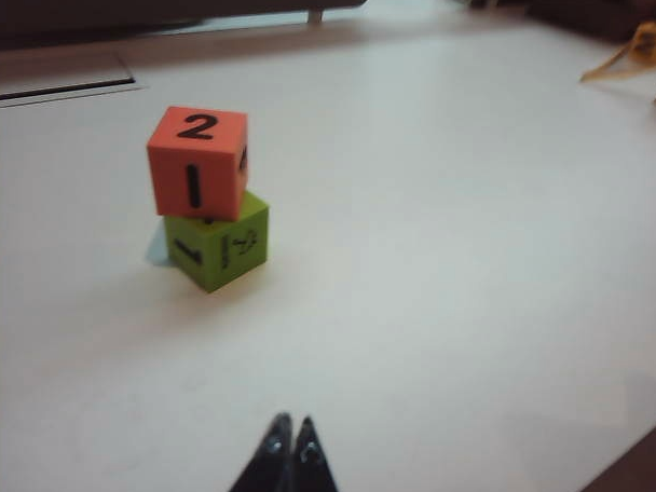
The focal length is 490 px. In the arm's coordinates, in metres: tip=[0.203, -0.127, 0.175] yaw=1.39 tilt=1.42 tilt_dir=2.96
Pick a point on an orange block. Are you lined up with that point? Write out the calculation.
Orange block: at (196, 146)
Spot straight below the gripper: below the picture
Gap right in the picture ≈ -0.077 m
Gap up in the picture ≈ 0.209 m
Picture right, in the arm's axes = (cos(yaw), sin(yaw)) = (cos(1.39), sin(1.39)) = (0.180, 0.984)
Picture up, in the arm's axes = (-sin(yaw), cos(yaw)) = (-0.984, 0.180)
Move = gap right × picture right + gap up × picture up = -0.077 × (0.180, 0.984) + 0.209 × (-0.984, 0.180) = (-0.220, -0.038) m
Goal = tip + move = (0.203, -0.127) + (-0.220, -0.038) = (-0.017, -0.165) m
Length of the move = √((-0.220)² + (-0.038)²) = 0.223 m
Lined up (within 0.02 m)? 0.223 ≥ 0.02, so no
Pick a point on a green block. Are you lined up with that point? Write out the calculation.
Green block: at (213, 251)
Spot straight below the gripper: below the picture
Gap right in the picture ≈ -0.071 m
Gap up in the picture ≈ 0.192 m
Picture right, in the arm's axes = (cos(yaw), sin(yaw)) = (cos(1.39), sin(1.39)) = (0.180, 0.984)
Picture up, in the arm's axes = (-sin(yaw), cos(yaw)) = (-0.984, 0.180)
Move = gap right × picture right + gap up × picture up = -0.071 × (0.180, 0.984) + 0.192 × (-0.984, 0.180) = (-0.202, -0.035) m
Goal = tip + move = (0.203, -0.127) + (-0.202, -0.035) = (0.001, -0.162) m
Length of the move = √((-0.202)² + (-0.035)²) = 0.205 m
Lined up (within 0.02 m)? 0.205 ≥ 0.02, so no
